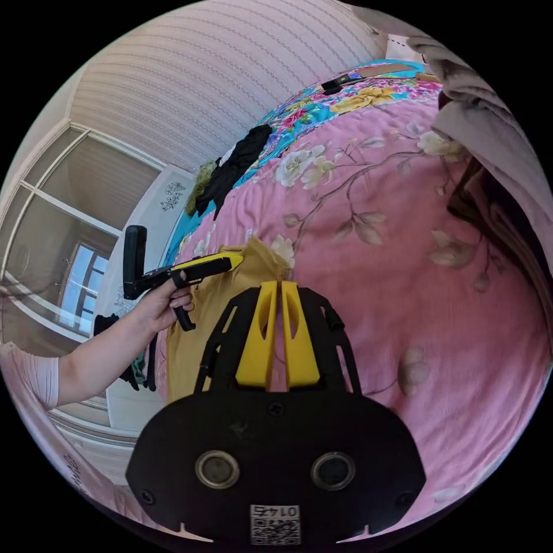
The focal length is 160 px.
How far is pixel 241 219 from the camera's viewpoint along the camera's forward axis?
0.41 metres

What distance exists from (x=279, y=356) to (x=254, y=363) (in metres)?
0.15

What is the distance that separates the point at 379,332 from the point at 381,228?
11.7 centimetres

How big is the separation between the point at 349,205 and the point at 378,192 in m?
0.04

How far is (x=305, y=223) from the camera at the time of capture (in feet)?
0.81

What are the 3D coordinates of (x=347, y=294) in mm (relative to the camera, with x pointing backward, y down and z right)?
(-171, 13, 79)

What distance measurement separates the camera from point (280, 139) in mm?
521

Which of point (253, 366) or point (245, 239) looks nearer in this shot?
point (253, 366)

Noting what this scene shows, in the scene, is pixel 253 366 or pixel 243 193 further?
pixel 243 193

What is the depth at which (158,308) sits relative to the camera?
21.9 cm

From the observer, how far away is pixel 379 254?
15.6 centimetres

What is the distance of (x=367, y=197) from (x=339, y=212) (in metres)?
0.04

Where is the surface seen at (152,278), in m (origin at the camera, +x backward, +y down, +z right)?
(-0.209, -0.006, -0.194)

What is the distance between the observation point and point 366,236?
0.17 metres

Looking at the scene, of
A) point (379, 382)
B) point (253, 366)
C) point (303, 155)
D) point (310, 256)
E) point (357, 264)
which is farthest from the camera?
point (303, 155)

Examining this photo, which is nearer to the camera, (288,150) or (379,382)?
(379,382)

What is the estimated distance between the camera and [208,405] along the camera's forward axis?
4.3 centimetres

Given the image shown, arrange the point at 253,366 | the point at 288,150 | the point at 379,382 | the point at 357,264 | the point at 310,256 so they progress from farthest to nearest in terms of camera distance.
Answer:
the point at 288,150
the point at 310,256
the point at 357,264
the point at 379,382
the point at 253,366

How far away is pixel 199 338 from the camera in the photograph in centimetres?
39.2

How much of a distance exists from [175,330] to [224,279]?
0.34m

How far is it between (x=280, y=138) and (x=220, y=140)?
4.469 feet

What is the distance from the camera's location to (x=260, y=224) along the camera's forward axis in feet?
1.11

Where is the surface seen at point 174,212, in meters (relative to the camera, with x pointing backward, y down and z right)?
(-1.474, -0.765, -1.123)
